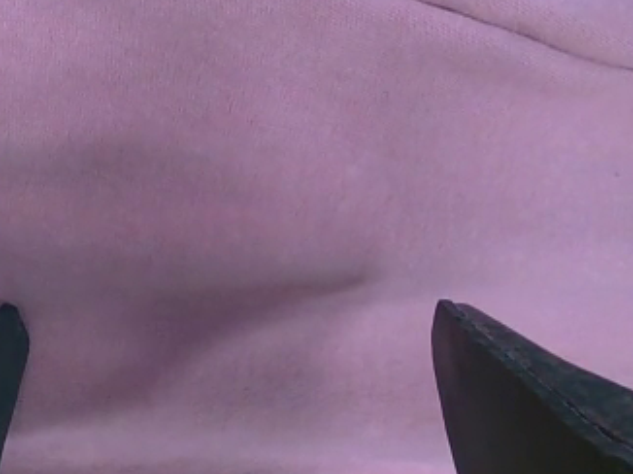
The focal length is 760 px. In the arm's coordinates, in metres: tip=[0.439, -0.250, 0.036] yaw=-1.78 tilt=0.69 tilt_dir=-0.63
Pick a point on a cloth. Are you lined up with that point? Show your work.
Cloth: pixel (222, 63)
Going straight down, the gripper lands at: (209, 297)
Offset right in the picture: about 0.003 m
Offset up in the picture: about 0.049 m
Picture right, in the arm's axes = (cos(yaw), sin(yaw)) = (cos(-1.78), sin(-1.78)) = (-0.208, -0.978)
Picture up, in the arm's axes = (-sin(yaw), cos(yaw)) = (0.978, -0.208)
Move = offset right * picture right + offset up * picture up = 0.003 * (-0.208, -0.978) + 0.049 * (0.978, -0.208) = (0.047, -0.013) m
New position = tip + move = (0.439, -0.250) + (0.047, -0.013) = (0.486, -0.263) m
Distance to move = sqrt(0.047^2 + (-0.013)^2) = 0.049 m
Lined up (within 0.02 m)? 0.049 >= 0.02, so no
